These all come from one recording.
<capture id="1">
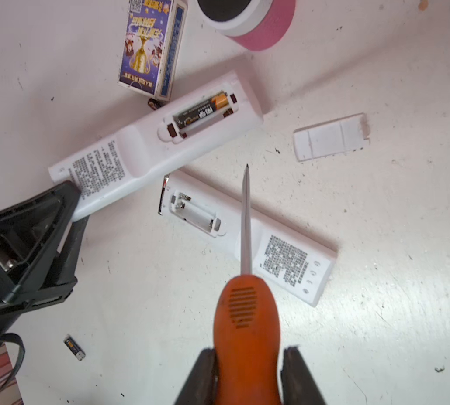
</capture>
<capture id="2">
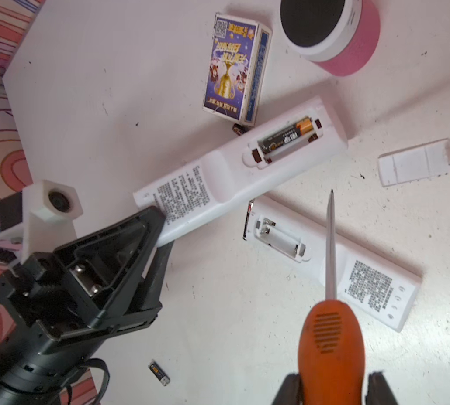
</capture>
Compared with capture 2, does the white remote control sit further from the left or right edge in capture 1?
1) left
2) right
2
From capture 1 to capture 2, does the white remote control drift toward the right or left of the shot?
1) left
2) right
2
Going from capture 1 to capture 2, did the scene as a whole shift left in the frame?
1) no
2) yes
1
